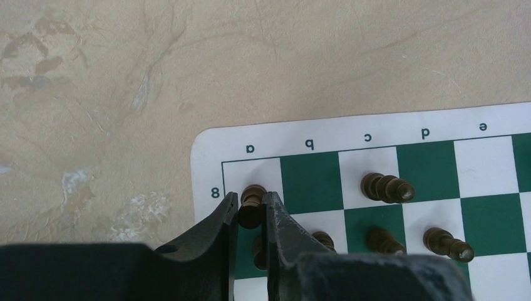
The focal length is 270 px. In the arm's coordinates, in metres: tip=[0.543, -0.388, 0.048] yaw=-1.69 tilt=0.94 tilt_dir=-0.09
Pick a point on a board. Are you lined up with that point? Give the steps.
Board: pixel (458, 150)
Spot straight below the gripper: (255, 198)
Error right in the image ≈ 0.127 m
Error up in the image ≈ 0.029 m
Image right, in the arm's axes = (cos(yaw), sin(yaw)) = (cos(-1.69), sin(-1.69)) = (-0.119, -0.993)
Image up, in the arm's axes = (-sin(yaw), cos(yaw)) = (0.993, -0.119)
Move = error right · image right + error up · image up = 0.127 · (-0.119, -0.993) + 0.029 · (0.993, -0.119) = (0.014, -0.130) m
Goal = tip + move = (0.543, -0.388) + (0.014, -0.130) = (0.557, -0.518) m
Distance to move = √(0.014² + (-0.130)²) = 0.131 m
Lined up (within 0.02 m)? 0.131 ≥ 0.02, so no
